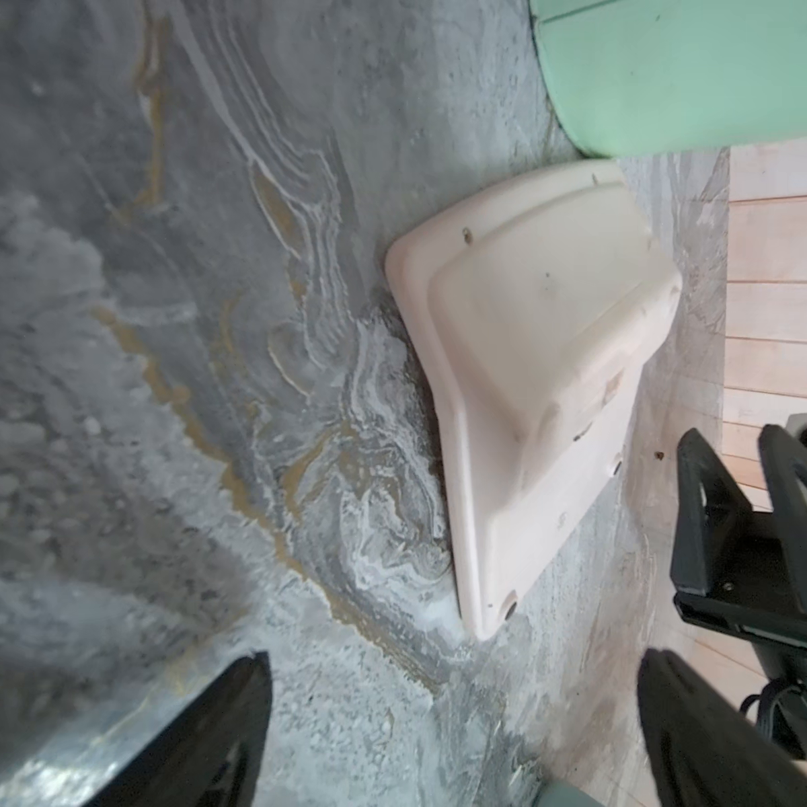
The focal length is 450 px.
1. Approach-axis distance from fingertips to the light teal storage box at column 665, row 74, please.
(A) 4.4 cm (B) 8.3 cm
B
2. Shift needed to aim at the light teal storage box at column 665, row 74, excluding any forward motion?
(A) 5.6 cm to the right, 10.9 cm up (B) 5.6 cm to the left, 10.9 cm down (C) 5.6 cm to the left, 10.9 cm up (D) 5.6 cm to the right, 10.9 cm down
A
